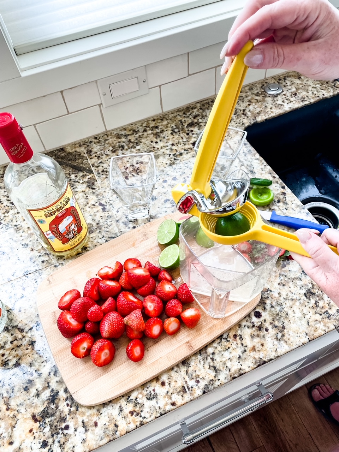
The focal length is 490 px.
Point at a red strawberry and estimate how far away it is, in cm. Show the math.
Pixel: (69, 324)
Edge pixels: (59, 315), (77, 333)
Apparent size = sqrt((77 - 59)^2 + (333 - 315)^2) = 25 px
Physical size ≈ 3.3 cm
Depth = focal length * physical size / apparent size = 490 * 3.3 / 25 = 64.7 cm
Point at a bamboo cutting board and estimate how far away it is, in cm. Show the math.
Pixel: (154, 348)
Edge pixels: (49, 342), (259, 295)
Apparent size = sqrt((259 - 49)^2 + (342 - 295)^2) = 215 px
Physical size ≈ 27.2 cm
Depth = focal length * physical size / apparent size = 490 * 27.2 / 215 = 62.0 cm
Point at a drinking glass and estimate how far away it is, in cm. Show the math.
Pixel: (134, 182)
Edge pixels: (131, 154), (137, 218)
Apparent size = sqrt((137 - 131)^2 + (218 - 154)^2) = 64 px
Physical size ≈ 9.9 cm
Depth = focal length * physical size / apparent size = 490 * 9.9 / 64 = 75.8 cm
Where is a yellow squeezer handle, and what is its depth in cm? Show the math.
Pixel: (218, 123)
Edge pixels: (196, 190), (249, 40)
Apparent size = sqrt((249 - 196)^2 + (190 - 40)^2) = 159 px
Physical size ≈ 16.2 cm
Depth = focal length * physical size / apparent size = 490 * 16.2 / 159 = 49.9 cm
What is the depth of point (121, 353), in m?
0.61
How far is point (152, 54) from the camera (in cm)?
79.4
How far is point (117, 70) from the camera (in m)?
0.79
